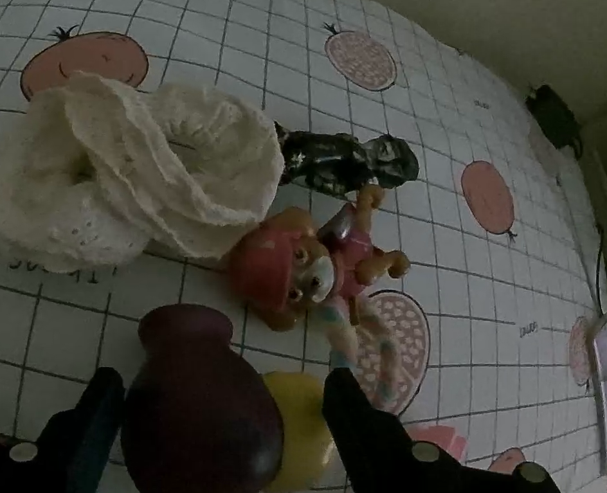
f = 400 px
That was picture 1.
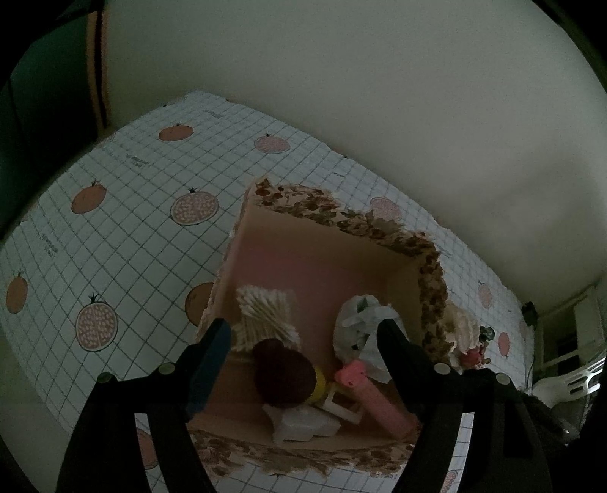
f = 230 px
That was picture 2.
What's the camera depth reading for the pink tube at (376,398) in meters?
0.187 meters
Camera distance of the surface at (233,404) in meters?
0.197 meters
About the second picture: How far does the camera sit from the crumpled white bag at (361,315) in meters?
0.221 meters
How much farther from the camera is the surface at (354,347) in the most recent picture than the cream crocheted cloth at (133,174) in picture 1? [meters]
0.105 meters
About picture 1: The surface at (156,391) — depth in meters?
0.101 meters
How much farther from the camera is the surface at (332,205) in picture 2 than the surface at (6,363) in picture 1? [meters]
0.109 meters
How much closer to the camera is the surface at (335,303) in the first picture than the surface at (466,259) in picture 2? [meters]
0.282 meters
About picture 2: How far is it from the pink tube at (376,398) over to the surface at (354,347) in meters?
0.059 meters
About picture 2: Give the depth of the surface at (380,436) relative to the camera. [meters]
0.179 meters
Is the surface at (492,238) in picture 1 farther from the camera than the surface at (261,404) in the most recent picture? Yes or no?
Yes
